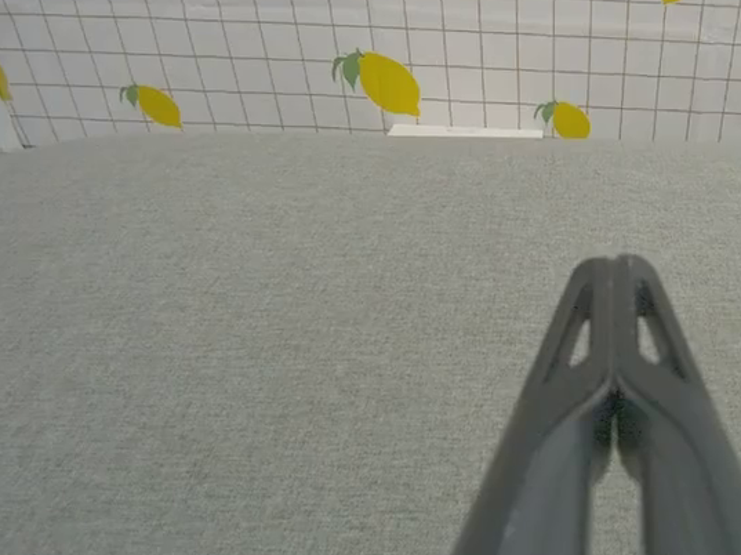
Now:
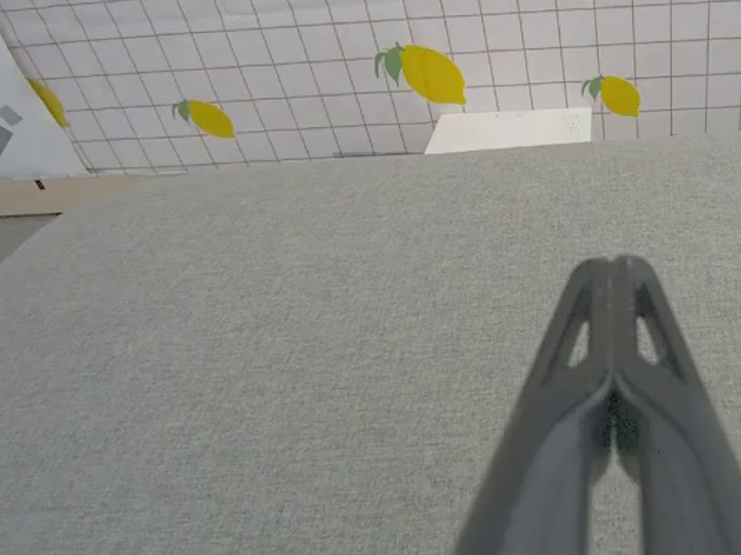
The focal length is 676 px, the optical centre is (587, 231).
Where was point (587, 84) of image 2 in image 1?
[540, 108]
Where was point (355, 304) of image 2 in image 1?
[287, 246]
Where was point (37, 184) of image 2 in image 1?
out of view
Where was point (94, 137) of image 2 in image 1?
[35, 113]
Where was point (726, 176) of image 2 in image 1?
[655, 170]
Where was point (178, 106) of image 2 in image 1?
[127, 90]
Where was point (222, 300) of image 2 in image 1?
[154, 234]
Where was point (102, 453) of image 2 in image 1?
[14, 355]
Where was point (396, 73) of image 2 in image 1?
[353, 79]
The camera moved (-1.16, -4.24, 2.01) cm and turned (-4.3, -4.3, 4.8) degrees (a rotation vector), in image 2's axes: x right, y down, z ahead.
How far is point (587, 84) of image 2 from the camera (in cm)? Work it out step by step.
Match in image 1: (540, 108)
Lens distortion: small
Without the rotation = (540, 108) rotated by (4.3, 4.3, -4.8) degrees = (578, 58)
Parallax in y = 58 - 84 = -26 px
Pixels from centre = 58 - 231 = -173 px
Depth = (focal length * move down - pixels from centre * move ahead) / parallax = (676 * (-4.24) - (-173) * 2.01) / (-26) = (-2866.24 - (-347.73)) / (-26) = -2518.51 / (-26) = 96.9 cm
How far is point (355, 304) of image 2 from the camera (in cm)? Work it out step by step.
Match in image 1: (287, 246)
Lens distortion: small
Without the rotation = (287, 246) rotated by (4.3, 4.3, -4.8) degrees = (346, 218)
Parallax in y = 218 - 304 = -86 px
Pixels from centre = 218 - 231 = -13 px
Depth = (focal length * move down - pixels from centre * move ahead) / parallax = (676 * (-4.24) - (-13) * 2.01) / (-86) = (-2866.24 - (-26.13)) / (-86) = -2840.11 / (-86) = 33.0 cm
